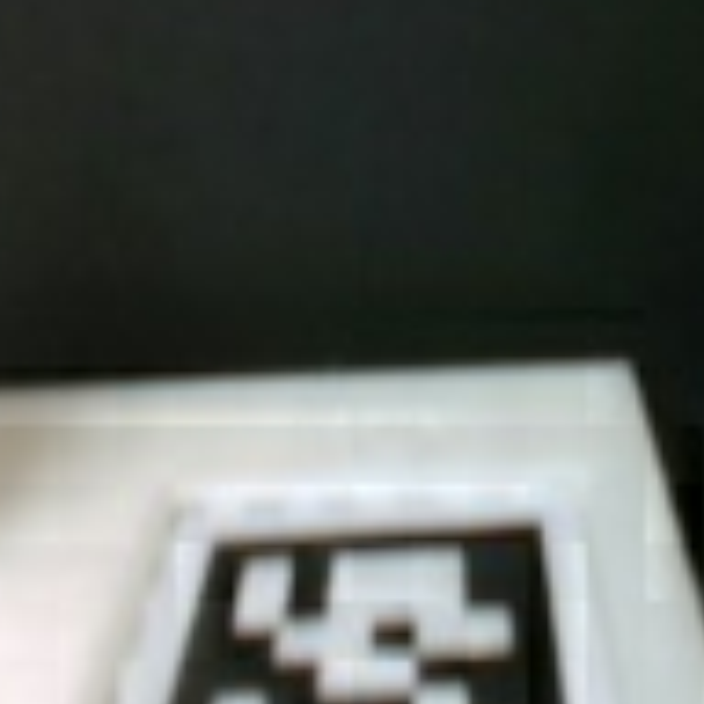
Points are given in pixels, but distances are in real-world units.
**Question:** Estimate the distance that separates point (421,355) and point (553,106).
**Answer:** Close to 1.6 cm.

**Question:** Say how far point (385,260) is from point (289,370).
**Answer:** The distance is about 0.9 cm.

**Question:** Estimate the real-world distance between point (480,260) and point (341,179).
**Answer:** Roughly 1.2 cm in a straight line.

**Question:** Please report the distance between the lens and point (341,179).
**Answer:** Somewhere near 9.4 cm.

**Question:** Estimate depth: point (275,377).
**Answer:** Somewhere near 9.6 cm.

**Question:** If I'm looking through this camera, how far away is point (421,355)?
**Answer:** Estimated at 9.6 cm.

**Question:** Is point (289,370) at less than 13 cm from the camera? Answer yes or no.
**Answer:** yes

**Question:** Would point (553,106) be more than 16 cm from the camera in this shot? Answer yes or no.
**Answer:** no

